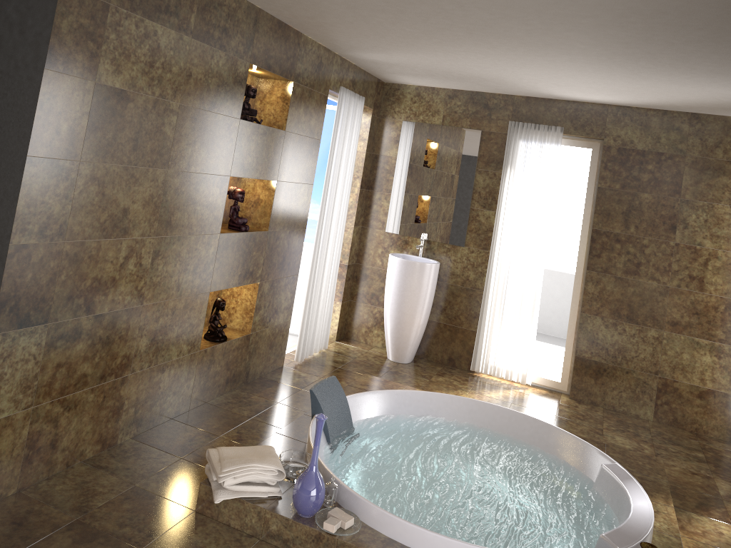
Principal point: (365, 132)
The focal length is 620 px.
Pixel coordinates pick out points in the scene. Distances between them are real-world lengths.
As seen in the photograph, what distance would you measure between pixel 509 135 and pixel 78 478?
161 inches

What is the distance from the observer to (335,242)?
17.4 feet

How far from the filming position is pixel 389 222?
5.88m

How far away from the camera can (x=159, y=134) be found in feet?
10.4

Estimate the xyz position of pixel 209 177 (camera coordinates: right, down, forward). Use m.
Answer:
(-0.91, 0.26, 3.61)

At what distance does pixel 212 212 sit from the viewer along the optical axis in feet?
12.1

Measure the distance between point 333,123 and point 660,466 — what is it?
3705mm

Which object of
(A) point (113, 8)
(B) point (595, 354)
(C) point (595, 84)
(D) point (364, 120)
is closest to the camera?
(A) point (113, 8)

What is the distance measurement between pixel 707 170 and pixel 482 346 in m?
2.37

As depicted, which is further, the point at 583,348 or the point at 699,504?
the point at 583,348

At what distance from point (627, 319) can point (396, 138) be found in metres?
2.53

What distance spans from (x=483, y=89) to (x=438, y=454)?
3.12 metres

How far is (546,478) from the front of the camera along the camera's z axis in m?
3.41

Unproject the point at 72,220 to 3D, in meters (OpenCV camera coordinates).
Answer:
(-1.29, 0.39, 2.72)

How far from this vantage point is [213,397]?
3.94m

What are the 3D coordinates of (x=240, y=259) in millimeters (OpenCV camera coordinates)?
(-819, 832, 4033)

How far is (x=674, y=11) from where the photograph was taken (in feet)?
8.97

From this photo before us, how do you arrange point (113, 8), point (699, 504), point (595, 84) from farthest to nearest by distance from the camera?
point (595, 84) > point (699, 504) > point (113, 8)

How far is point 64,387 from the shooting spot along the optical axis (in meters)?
2.80

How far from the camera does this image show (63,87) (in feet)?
8.51

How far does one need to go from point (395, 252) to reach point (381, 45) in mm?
2270

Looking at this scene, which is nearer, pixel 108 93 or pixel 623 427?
pixel 108 93

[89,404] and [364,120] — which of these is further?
[364,120]
